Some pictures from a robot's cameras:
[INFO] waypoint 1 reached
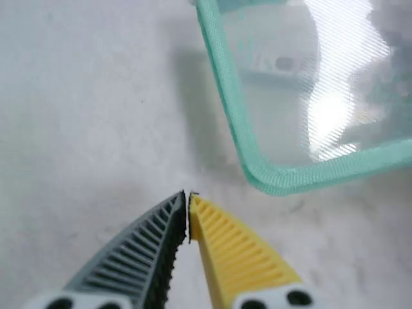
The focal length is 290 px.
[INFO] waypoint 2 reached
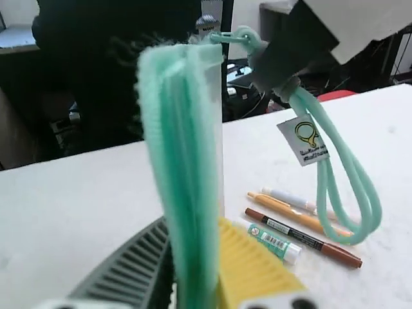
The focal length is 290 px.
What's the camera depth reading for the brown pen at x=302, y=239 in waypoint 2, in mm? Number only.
332
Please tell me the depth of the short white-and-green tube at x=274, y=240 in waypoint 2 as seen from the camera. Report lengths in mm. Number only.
319
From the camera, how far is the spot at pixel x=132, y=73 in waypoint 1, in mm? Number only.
202
